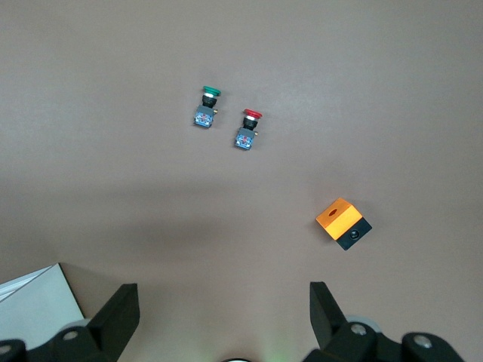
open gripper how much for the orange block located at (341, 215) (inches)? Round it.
3 inches
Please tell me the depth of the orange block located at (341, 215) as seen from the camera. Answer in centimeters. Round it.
57 centimeters
